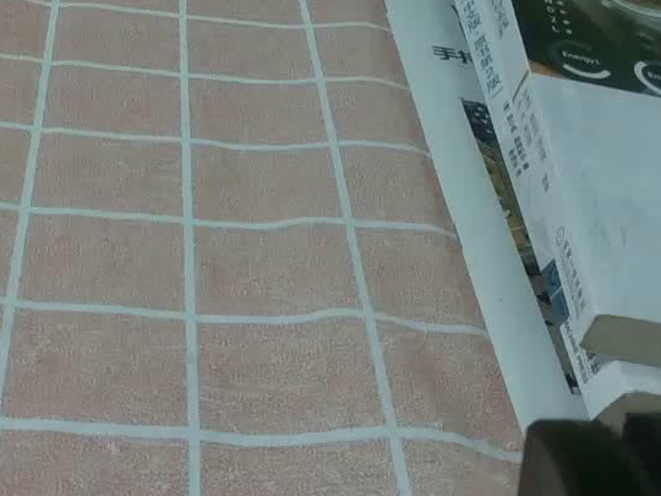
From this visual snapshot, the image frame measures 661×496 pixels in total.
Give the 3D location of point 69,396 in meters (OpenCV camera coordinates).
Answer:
(-0.067, 0.038, 0.281)

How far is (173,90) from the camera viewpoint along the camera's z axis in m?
0.393

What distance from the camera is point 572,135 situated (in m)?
0.341

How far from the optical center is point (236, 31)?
43.0 cm

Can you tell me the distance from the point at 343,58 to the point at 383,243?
0.354 feet

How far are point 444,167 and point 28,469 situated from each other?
7.10 inches

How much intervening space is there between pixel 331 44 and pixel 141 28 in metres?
0.074

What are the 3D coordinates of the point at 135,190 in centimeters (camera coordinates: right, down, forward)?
(-6.2, -1.8, 34.7)

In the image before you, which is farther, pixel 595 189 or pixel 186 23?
pixel 186 23

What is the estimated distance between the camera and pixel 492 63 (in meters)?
0.403

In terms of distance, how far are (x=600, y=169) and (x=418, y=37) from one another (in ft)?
0.444

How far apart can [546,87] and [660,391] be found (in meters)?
0.117

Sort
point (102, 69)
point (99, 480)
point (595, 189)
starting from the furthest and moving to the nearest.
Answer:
point (102, 69)
point (595, 189)
point (99, 480)

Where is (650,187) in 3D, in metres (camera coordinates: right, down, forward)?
(0.089, -0.017, 0.326)

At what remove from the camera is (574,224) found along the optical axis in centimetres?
31.0

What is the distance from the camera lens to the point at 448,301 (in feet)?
1.091

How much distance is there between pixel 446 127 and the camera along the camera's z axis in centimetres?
39.7

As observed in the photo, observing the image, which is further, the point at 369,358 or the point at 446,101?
the point at 446,101

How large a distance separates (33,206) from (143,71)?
0.285 feet

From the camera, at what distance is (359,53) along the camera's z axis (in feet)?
1.416

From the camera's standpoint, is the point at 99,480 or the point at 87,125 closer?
the point at 99,480

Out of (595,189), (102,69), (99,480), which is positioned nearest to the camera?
(99,480)

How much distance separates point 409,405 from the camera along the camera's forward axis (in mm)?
298
